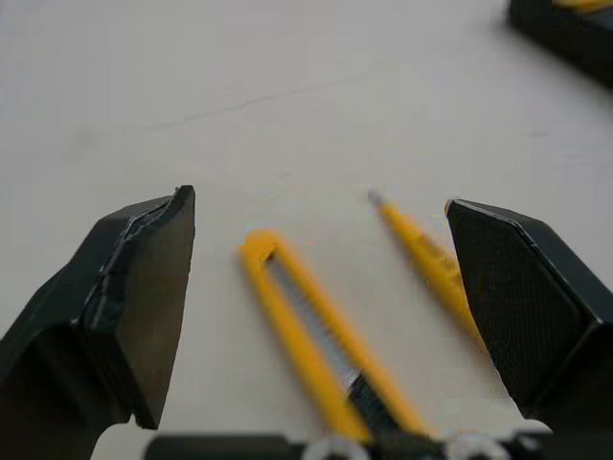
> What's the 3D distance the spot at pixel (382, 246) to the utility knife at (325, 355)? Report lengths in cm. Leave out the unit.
7.1
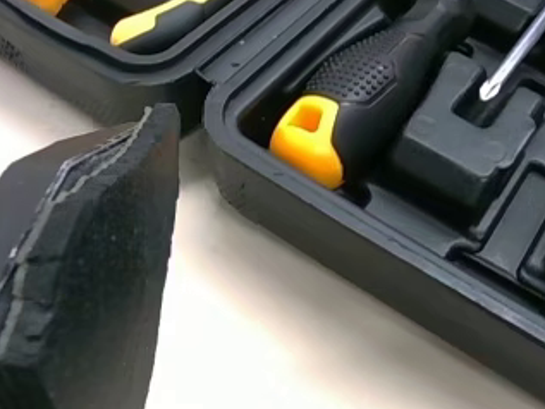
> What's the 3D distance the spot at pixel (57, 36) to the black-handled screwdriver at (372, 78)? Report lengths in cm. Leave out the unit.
8.2
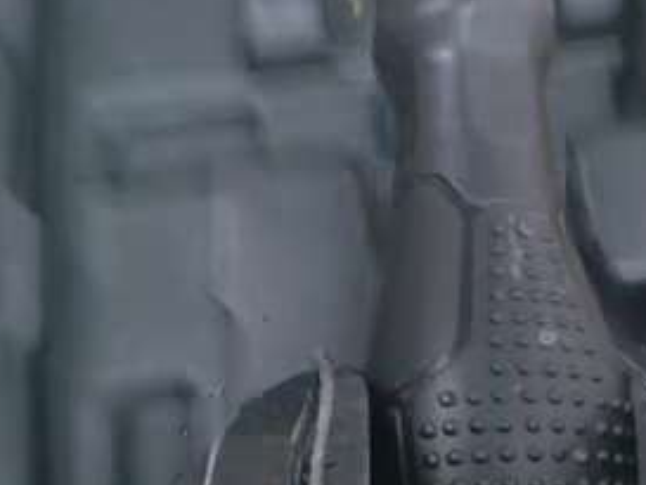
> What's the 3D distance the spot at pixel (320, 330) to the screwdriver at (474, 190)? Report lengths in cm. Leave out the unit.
5.9
